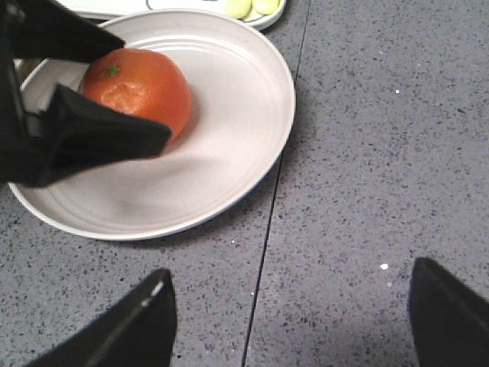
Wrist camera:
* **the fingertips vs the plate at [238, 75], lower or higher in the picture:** lower
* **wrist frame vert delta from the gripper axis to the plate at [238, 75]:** 2.2 cm up
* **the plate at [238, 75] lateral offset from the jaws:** 4.0 cm to the left
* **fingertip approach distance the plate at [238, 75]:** 25.2 cm
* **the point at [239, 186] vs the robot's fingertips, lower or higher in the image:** higher
